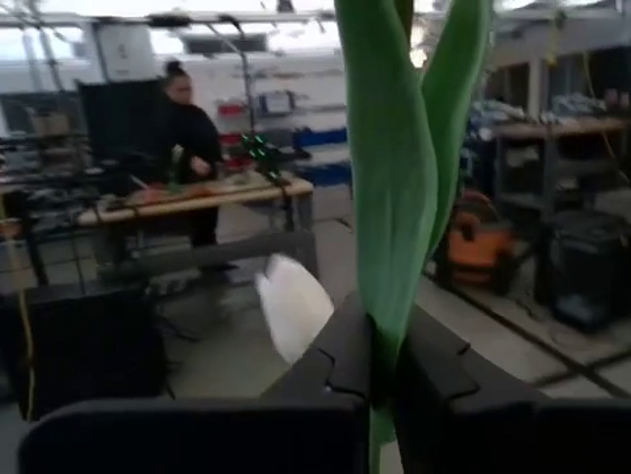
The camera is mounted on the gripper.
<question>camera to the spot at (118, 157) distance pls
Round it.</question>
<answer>2.8 metres.</answer>
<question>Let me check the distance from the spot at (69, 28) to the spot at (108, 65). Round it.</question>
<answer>0.4 metres.</answer>
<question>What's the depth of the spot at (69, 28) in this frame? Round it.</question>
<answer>3.7 metres.</answer>
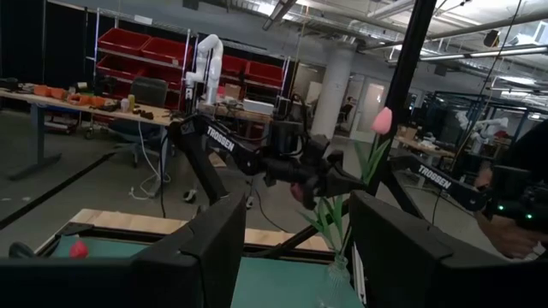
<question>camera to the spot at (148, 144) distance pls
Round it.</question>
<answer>3.5 metres.</answer>
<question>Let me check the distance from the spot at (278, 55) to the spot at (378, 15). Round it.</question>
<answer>1.8 metres.</answer>
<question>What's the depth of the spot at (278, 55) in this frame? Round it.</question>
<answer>5.0 metres.</answer>
